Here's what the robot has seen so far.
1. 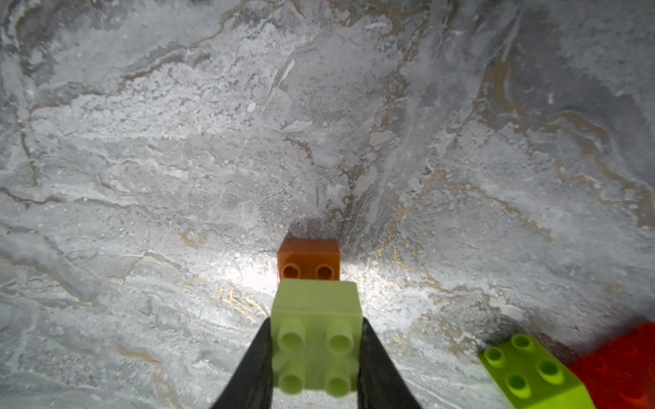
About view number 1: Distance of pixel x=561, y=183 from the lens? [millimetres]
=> 125 mm
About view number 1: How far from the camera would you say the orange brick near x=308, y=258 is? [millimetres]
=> 112 mm
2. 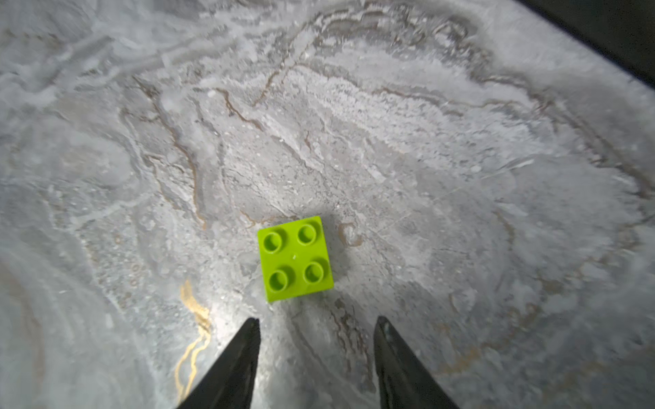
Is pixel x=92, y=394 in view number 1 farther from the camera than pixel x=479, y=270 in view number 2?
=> yes
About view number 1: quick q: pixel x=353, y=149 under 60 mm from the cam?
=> no
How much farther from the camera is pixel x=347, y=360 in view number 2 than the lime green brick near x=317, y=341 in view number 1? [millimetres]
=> 31 mm
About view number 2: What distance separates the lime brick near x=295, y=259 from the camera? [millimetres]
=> 104 mm
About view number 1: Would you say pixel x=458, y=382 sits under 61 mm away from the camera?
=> no
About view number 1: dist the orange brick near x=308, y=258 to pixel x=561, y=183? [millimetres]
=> 136 mm
